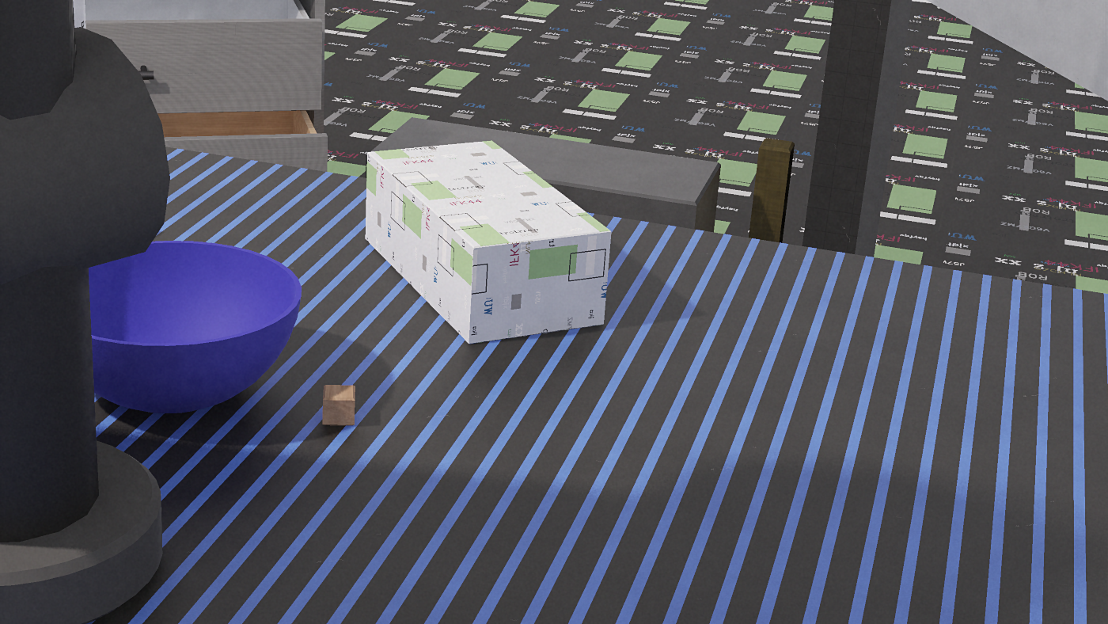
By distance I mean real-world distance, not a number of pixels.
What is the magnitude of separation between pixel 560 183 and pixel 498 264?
147.4 cm

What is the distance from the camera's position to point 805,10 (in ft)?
17.134

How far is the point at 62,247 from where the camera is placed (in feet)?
2.370

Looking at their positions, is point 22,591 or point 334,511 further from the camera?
point 334,511

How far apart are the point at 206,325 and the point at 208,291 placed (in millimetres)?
20

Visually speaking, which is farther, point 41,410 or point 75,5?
point 75,5

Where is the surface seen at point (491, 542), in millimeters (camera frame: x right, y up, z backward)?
(-30, -113, -861)

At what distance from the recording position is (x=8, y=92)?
2.268 ft

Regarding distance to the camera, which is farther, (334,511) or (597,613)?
(334,511)

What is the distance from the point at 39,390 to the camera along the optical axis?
747mm

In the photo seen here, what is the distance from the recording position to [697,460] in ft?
3.119

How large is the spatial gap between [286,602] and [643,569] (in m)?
0.171

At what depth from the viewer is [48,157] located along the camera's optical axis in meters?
0.703

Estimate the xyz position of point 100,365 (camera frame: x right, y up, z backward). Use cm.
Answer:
(-23.5, -2.8, -91.1)

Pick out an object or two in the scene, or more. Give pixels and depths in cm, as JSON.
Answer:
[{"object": "box", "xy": [487, 241], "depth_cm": 105.0}]

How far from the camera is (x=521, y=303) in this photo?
107.1 cm

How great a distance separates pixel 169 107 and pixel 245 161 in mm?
915

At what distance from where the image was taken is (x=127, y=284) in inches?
40.20
